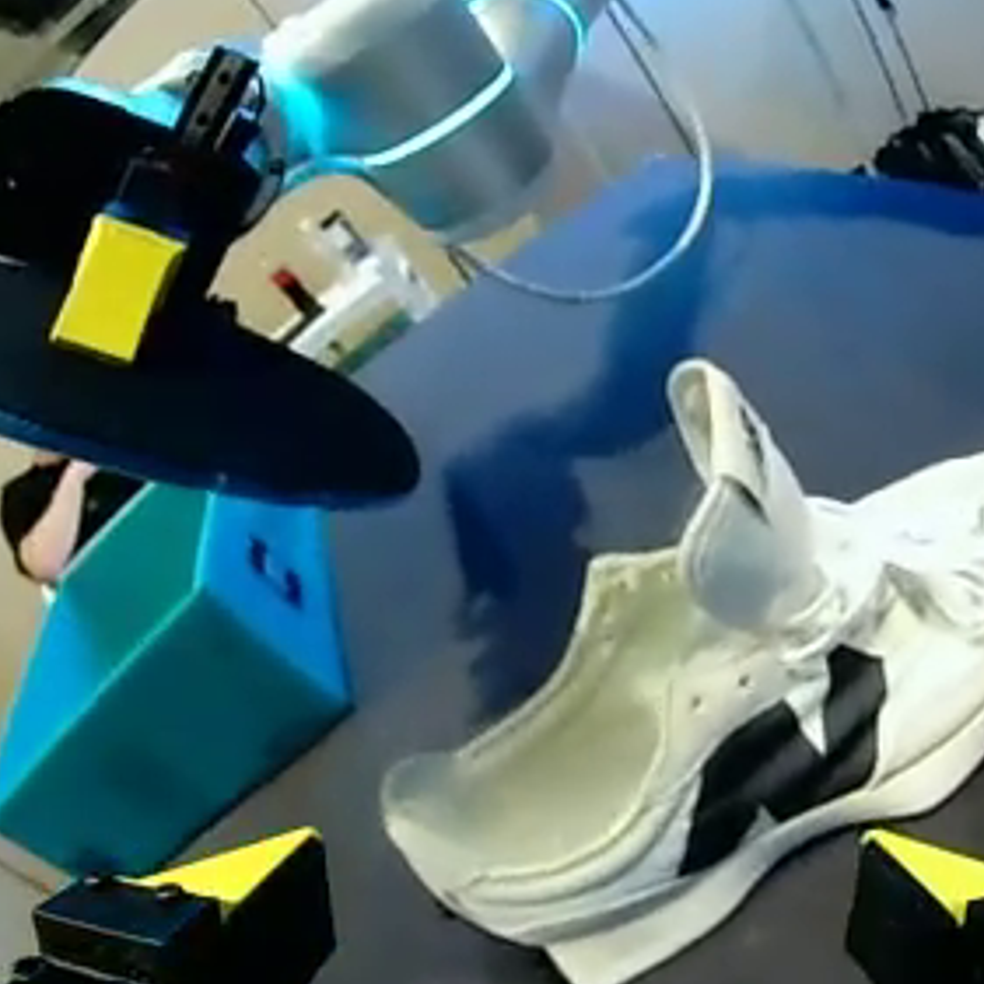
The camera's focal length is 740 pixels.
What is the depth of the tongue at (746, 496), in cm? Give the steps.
Actual span ≈ 6.8 cm
Edge pixels: (740, 394), (754, 628)
Span in the image = √((754 − 740)² + (628 − 394)²) = 234 px
Distance from the camera = focal length × actual span / span in the image = 740 × 6.8 / 234 = 21.5 cm
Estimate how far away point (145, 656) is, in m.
0.40
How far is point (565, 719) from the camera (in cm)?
27.6
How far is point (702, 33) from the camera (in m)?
1.81
